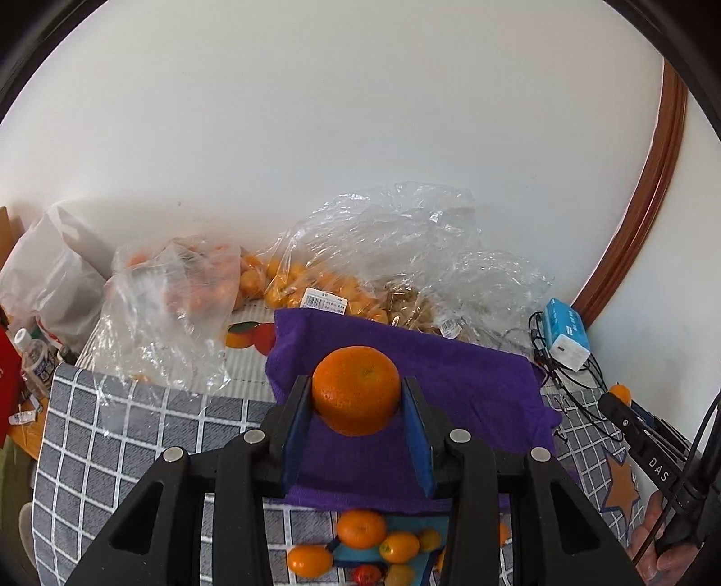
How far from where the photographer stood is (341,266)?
368 millimetres

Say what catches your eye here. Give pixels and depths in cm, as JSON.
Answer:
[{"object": "plastic bags", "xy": [406, 253], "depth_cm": 38.3}]

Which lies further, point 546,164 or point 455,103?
point 546,164

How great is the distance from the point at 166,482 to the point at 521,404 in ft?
1.297

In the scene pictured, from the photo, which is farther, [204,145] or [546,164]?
[546,164]

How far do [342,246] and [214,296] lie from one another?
176mm

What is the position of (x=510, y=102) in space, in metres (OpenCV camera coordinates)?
(0.223, -0.303, 0.266)

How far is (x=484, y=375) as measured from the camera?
0.346 meters

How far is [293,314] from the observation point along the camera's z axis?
0.310 metres

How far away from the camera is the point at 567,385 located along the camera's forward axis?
38.4 cm

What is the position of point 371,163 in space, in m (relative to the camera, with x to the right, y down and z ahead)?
(0.021, -0.199, 0.333)

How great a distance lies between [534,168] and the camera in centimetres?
33.5

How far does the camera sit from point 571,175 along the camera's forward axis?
33.5cm

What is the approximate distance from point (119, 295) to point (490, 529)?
13.79 inches

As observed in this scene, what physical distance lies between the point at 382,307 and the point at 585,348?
398mm

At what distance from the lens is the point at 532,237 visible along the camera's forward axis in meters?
0.420

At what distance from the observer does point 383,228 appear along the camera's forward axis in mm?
357

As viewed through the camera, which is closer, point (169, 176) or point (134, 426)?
point (134, 426)
